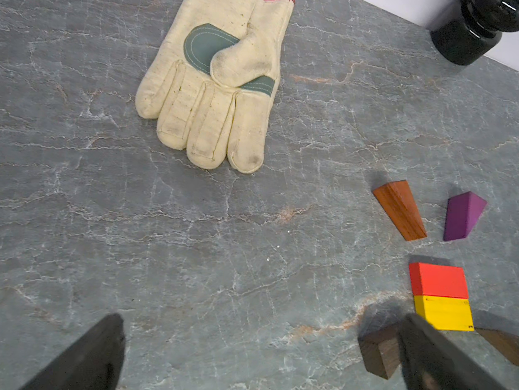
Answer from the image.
To point right at the glove, the image-frame shift for the gripper is up.
Measured against the claw, the red block lies right.
For the fingers to line up with the glove, the hand should shift 5 cm left.
